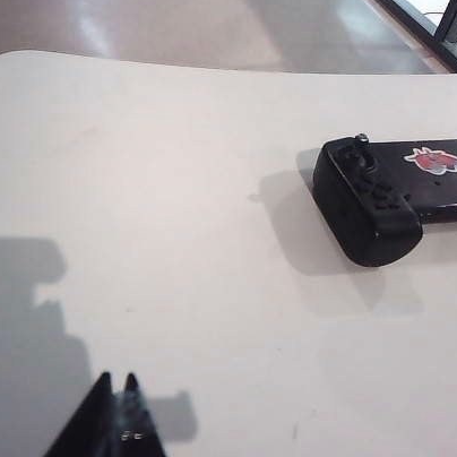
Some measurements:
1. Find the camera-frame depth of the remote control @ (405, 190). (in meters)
0.389 m.
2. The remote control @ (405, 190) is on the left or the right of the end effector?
Right.
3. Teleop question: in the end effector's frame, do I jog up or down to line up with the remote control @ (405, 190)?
Down.
